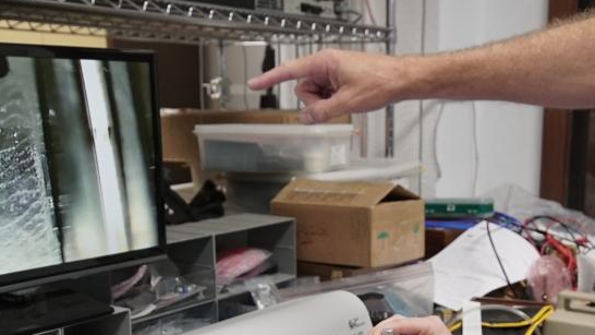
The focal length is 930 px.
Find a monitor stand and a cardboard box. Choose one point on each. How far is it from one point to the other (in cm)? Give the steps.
Monitor stand: pixel (22, 313), depth ≈ 121.8 cm
Cardboard box: pixel (353, 222), depth ≈ 168.9 cm
Gap in the image plane ≈ 42.4 cm
Depth gap = 168.9 − 121.8 = 47.1 cm
Total distance = √(gap in the image plane² + depth gap²) = √(42.4² + 47.1²) = 63.4 cm
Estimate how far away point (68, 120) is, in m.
1.27
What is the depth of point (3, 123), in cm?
118.4
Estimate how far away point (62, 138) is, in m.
1.26
